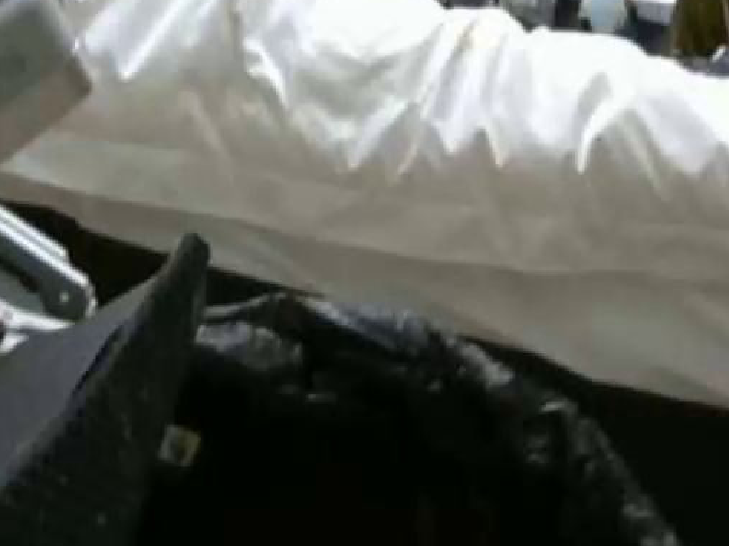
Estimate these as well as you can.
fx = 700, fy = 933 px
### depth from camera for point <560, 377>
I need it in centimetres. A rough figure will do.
63

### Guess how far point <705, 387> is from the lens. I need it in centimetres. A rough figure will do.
59

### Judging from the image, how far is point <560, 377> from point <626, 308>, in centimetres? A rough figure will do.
8

